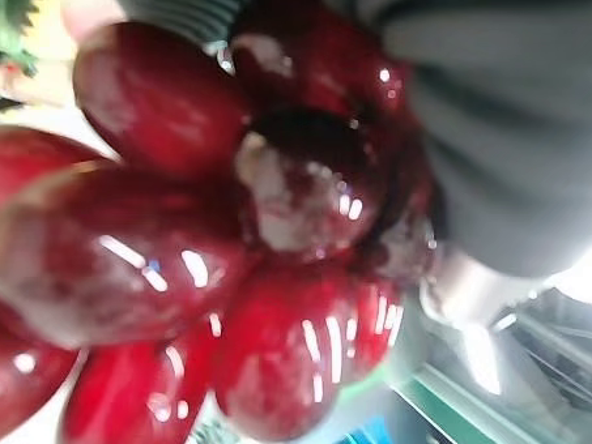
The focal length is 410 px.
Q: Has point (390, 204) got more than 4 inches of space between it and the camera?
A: no
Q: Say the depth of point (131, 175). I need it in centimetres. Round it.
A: 7 centimetres or so.
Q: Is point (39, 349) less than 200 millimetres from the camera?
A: yes
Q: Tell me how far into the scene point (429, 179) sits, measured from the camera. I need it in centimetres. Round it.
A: 7 centimetres from the camera.
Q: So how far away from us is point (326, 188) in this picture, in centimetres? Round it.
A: That's 7 centimetres.
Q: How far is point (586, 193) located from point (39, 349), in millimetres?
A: Close to 89 millimetres.
